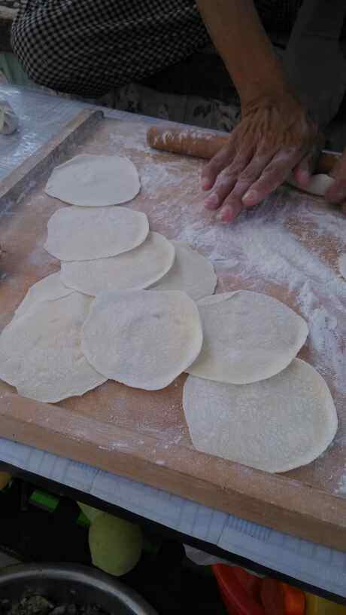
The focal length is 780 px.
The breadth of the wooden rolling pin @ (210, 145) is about 0.029 m.
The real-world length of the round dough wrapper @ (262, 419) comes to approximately 0.114 m.
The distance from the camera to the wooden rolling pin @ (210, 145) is 0.816 m.
